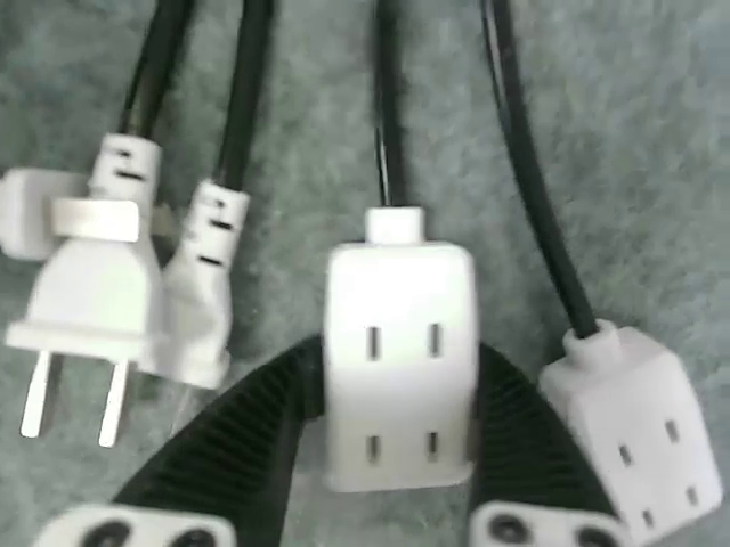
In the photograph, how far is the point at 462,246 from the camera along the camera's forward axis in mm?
117

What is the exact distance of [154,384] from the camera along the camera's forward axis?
113 mm

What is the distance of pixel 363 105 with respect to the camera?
0.105 m

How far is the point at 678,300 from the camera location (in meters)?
0.132

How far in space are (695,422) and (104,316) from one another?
4.90 inches

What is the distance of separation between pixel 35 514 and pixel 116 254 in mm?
74

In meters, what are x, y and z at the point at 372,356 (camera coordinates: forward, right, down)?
(0.103, -0.001, 0.017)

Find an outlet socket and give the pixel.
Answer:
[399, 296]

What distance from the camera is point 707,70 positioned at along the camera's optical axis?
0.382 feet

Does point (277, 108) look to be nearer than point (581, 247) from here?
Yes

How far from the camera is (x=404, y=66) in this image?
0.104 metres

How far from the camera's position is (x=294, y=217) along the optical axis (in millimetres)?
108

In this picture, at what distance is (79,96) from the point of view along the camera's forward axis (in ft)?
0.312

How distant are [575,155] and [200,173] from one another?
0.081 meters

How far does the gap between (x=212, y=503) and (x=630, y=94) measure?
11.6 centimetres

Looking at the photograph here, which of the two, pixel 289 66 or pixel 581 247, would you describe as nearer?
pixel 289 66

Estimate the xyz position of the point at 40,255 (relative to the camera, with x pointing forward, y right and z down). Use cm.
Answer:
(8.4, -5.4, -0.3)

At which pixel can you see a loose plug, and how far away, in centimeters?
(86,286), 8.4 centimeters

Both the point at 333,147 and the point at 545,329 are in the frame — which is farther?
the point at 545,329
